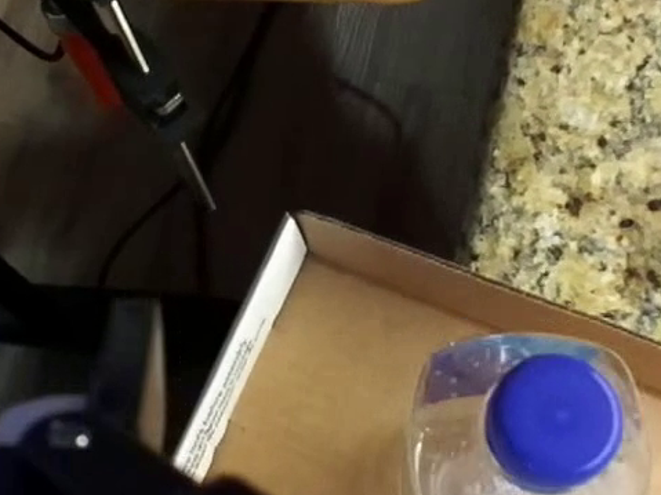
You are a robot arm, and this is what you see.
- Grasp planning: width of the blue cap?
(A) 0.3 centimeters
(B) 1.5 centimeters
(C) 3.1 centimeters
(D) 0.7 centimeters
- (C)
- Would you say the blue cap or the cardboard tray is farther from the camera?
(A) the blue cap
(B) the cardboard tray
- (B)
